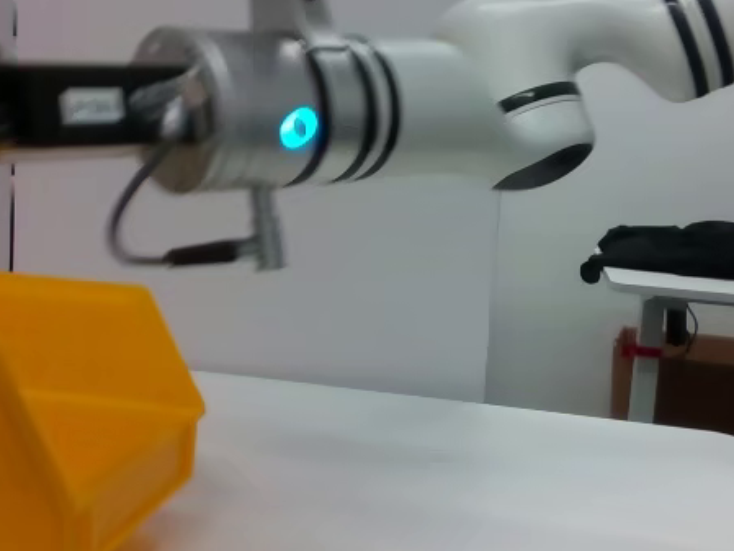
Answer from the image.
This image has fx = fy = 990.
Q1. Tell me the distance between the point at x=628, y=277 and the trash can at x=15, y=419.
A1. 68.0 in

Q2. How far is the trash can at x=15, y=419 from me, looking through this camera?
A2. 15.3 in

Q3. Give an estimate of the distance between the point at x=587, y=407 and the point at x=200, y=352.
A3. 82.7 in

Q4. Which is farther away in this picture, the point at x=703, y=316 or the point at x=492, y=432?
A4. the point at x=703, y=316

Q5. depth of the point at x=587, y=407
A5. 109.2 in

